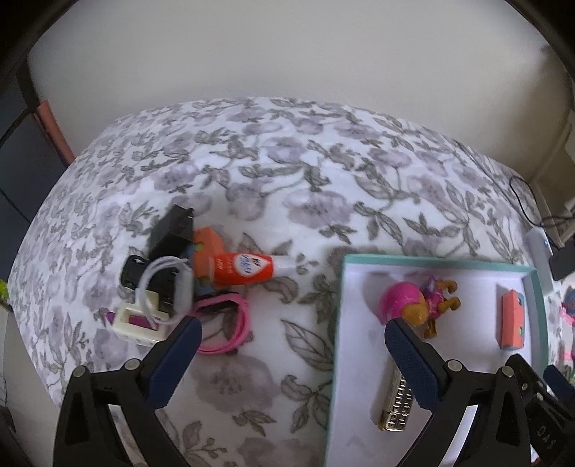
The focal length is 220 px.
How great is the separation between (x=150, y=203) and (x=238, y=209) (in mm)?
138

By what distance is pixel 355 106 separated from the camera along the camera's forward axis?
36.1 centimetres

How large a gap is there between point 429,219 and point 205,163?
309 mm

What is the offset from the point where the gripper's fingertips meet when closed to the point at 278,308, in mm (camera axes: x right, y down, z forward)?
(-11, 14, 58)

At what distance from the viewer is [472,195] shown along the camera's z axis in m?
0.246

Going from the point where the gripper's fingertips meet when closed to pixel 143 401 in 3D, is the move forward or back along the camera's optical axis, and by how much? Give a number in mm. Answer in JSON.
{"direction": "back", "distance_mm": 85}

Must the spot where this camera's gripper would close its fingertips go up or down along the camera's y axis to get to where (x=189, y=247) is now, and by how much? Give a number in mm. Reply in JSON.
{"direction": "up", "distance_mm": 39}

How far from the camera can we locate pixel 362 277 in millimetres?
195

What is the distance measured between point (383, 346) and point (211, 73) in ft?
1.981

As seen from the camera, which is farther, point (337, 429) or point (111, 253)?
point (111, 253)

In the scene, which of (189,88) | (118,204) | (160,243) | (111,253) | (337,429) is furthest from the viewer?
(189,88)

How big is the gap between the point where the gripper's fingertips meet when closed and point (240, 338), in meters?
0.064

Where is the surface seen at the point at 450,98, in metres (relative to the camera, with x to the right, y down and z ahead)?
(0.319, -0.307, 0.272)

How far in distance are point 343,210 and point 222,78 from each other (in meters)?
0.440

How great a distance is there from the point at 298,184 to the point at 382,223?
0.109 meters

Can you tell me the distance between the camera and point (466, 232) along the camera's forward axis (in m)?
0.216

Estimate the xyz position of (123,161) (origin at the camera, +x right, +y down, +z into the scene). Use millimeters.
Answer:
(-346, -187, 328)

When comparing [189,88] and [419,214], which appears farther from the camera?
[189,88]

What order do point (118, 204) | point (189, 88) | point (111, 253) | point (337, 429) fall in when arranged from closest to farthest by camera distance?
point (337, 429) → point (111, 253) → point (118, 204) → point (189, 88)

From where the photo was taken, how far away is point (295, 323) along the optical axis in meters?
0.182

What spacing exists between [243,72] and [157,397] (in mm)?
542

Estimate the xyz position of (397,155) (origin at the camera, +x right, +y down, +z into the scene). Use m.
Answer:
(0.161, -0.147, 0.283)

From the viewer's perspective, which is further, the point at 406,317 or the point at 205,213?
the point at 205,213

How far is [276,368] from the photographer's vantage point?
0.539 feet

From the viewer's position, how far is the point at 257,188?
0.256 meters

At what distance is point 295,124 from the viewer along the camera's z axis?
0.327m

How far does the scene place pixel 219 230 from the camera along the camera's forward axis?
0.755 ft
